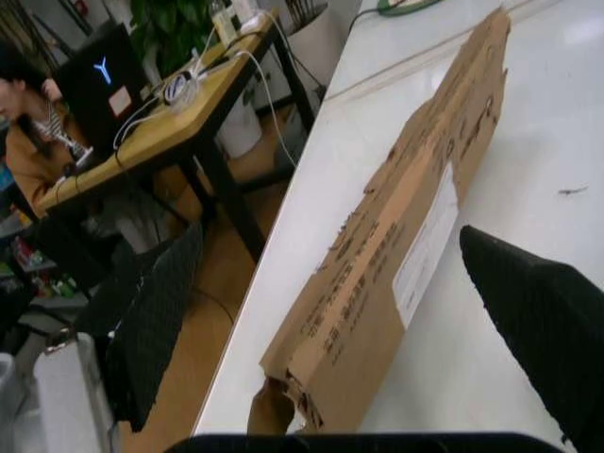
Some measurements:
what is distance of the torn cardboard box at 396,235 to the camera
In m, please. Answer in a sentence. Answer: The torn cardboard box at 396,235 is at a depth of 0.134 metres.
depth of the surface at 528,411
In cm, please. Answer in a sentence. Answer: Looking through the camera, the surface at 528,411 is about 13.0 centimetres away.
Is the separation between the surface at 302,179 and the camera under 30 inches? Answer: yep
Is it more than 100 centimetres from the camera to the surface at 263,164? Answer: yep
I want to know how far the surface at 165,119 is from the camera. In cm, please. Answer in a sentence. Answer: The camera is separated from the surface at 165,119 by 102.4 centimetres.
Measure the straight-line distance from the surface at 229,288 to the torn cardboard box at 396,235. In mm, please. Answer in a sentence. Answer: In the real scene, the surface at 229,288 and the torn cardboard box at 396,235 are separated by 1548 millimetres, point to point.
